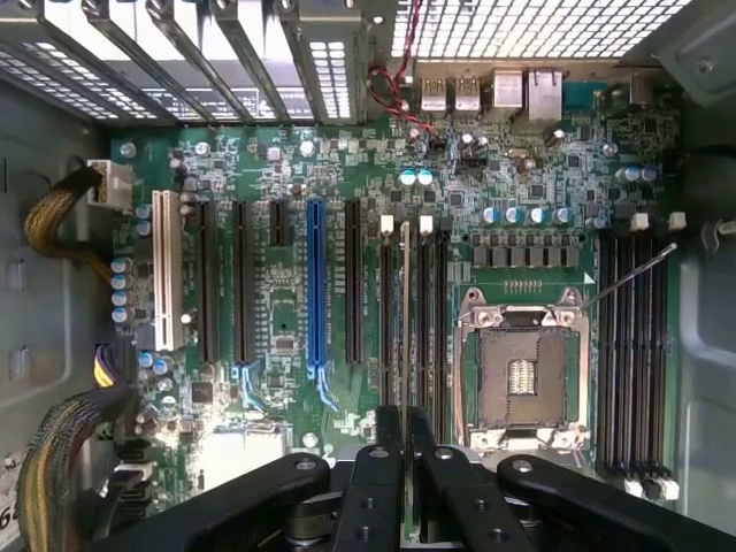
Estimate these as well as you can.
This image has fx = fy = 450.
Query: How far apart, point to point, are the spot at (288, 50) and the socket at (523, 374)?
Result: 20.4 centimetres
Query: How long would a straight line from the spot at (161, 393) to the spot at (649, 355) be?
Result: 28.0 centimetres
Query: In terms of depth, which comes first from the camera: the socket at (523, 374) or the spot at (235, 96)?
Result: the spot at (235, 96)
Query: What is the distance between the spot at (590, 520) and the spot at (368, 204), measured point to point?
Result: 19.5 centimetres
Query: closest to cam between the spot at (288, 50) and the spot at (161, 393)?
Result: the spot at (288, 50)
Query: From the camera's point of view, is the spot at (590, 520) or the spot at (649, 355) farther away?
Result: the spot at (649, 355)
